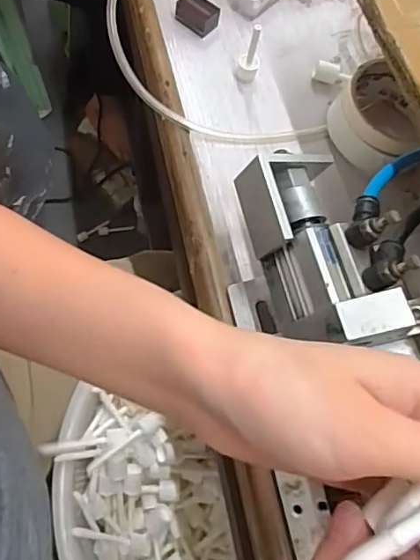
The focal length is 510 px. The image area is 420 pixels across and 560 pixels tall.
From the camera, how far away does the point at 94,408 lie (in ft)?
1.792

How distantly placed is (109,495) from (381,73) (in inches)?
18.52

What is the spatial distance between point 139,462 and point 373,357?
396 mm

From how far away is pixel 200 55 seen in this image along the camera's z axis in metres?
0.469

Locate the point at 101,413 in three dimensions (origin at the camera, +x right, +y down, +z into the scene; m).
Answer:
(-0.114, 0.126, 0.548)

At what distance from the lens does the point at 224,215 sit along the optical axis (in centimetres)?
42.1

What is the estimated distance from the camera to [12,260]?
0.255 metres

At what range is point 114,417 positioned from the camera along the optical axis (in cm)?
54.7

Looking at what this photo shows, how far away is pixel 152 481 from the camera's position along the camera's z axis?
0.559 metres

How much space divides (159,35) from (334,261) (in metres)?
0.295

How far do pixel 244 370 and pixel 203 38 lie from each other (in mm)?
383

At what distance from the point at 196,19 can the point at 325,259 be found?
0.290 metres

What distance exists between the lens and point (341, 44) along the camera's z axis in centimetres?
48.8

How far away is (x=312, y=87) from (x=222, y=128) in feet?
0.330

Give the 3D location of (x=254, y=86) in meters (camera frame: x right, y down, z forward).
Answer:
(0.040, -0.185, 0.463)

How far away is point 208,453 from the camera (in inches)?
23.07

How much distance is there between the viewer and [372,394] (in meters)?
0.199

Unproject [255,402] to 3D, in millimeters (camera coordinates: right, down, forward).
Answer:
(14, 40, 198)
